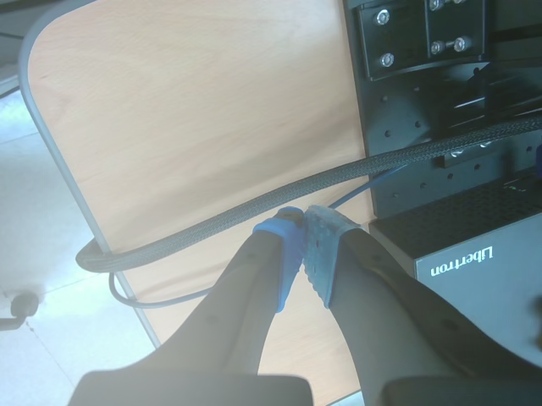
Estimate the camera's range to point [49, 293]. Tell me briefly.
That's 110.8 cm.
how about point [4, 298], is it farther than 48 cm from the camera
yes
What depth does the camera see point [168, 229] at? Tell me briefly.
Somewhere near 28.4 cm.
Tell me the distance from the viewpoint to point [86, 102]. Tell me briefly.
Point [86, 102] sits about 23.8 cm away.
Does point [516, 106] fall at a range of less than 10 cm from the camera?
no
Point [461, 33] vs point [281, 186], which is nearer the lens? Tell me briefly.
Point [461, 33] is nearer the lens.
